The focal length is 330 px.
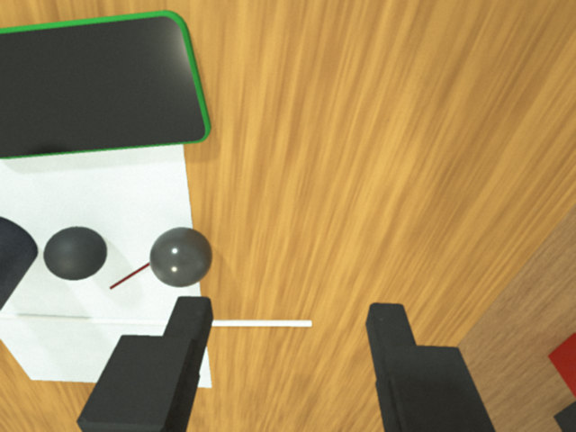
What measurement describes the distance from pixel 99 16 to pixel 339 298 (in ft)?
0.845

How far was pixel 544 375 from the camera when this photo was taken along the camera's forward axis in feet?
6.961

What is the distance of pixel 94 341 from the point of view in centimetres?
33.5

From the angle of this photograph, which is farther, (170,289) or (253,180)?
(170,289)

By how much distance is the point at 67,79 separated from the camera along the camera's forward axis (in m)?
0.177

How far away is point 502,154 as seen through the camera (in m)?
0.212

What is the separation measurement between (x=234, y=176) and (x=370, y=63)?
4.21 inches

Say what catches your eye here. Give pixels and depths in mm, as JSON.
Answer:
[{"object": "ball", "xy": [180, 257], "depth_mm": 215}, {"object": "phone", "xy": [100, 85], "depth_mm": 179}]

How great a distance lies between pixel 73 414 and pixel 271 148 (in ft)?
1.520

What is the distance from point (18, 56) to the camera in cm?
17.1

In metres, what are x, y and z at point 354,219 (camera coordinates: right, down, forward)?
(0.048, 0.002, 0.243)

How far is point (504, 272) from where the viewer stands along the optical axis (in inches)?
10.80

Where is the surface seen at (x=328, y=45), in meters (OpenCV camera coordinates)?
(0.021, -0.090, 0.175)

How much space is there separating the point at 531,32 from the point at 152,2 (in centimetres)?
19.3

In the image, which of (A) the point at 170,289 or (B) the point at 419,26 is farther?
(A) the point at 170,289

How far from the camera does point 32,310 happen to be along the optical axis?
0.306 meters

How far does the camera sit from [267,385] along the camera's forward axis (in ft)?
1.270

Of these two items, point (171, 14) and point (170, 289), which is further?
point (170, 289)
